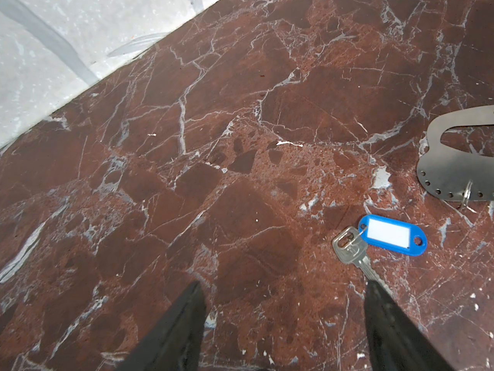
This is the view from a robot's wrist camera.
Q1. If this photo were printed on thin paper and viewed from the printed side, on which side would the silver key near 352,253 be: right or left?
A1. right

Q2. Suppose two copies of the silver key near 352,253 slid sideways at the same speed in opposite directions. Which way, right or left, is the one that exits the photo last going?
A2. left

